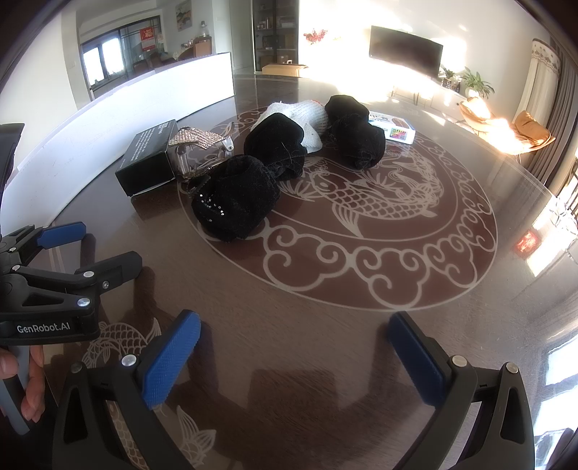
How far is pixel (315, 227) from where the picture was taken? Approximately 15.9 centimeters.
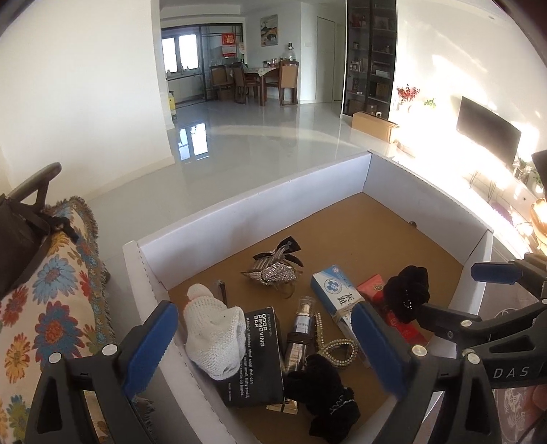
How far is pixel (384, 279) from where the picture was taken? Approximately 30.3 centimeters.
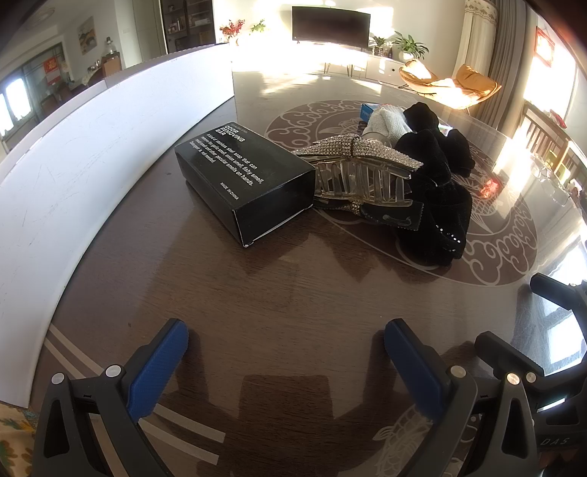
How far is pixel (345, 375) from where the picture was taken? Approximately 10.1 centimeters.
